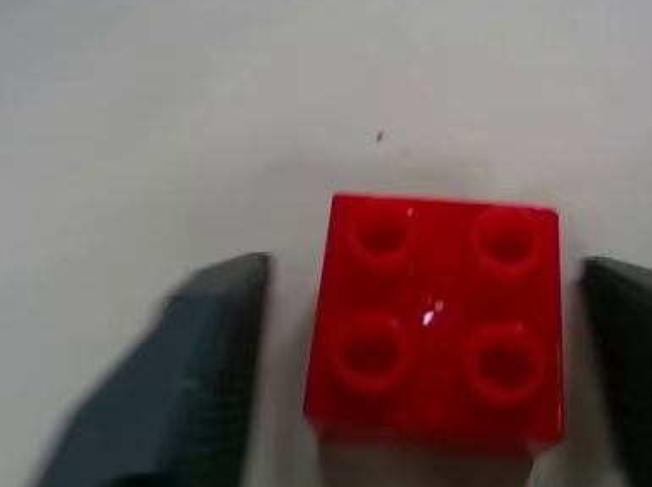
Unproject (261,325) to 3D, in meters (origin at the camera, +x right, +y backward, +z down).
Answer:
(-0.009, -0.098, 0.012)

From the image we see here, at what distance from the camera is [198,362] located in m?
0.073

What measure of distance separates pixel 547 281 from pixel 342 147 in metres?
0.049

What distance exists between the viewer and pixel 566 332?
9.9 cm

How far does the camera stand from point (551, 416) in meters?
0.076

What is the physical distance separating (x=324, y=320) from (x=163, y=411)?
0.083ft

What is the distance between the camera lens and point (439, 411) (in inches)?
3.10

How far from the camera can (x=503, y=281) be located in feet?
0.274

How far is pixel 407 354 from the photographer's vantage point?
0.081 metres

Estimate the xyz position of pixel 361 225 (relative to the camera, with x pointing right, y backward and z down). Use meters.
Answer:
(0.005, -0.090, -0.002)

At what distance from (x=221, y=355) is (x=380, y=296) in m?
0.021

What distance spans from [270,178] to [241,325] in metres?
0.038

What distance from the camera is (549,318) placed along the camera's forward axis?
0.266ft

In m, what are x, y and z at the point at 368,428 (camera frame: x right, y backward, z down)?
(0.005, -0.083, 0.023)

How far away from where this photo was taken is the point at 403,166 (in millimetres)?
115

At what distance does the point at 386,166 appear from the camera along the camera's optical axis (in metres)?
0.116

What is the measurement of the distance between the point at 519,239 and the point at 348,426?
3.3 cm

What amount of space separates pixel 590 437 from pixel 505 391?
25 millimetres
